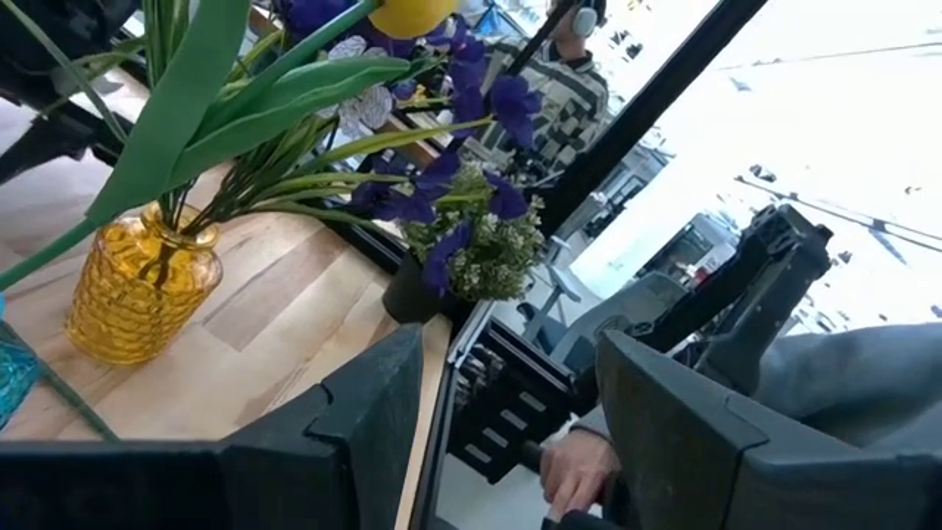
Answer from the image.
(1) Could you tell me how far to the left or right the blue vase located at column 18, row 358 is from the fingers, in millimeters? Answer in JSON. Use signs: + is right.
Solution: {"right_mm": -188}
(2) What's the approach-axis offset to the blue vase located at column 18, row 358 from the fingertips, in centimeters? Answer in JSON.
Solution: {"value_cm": 6}
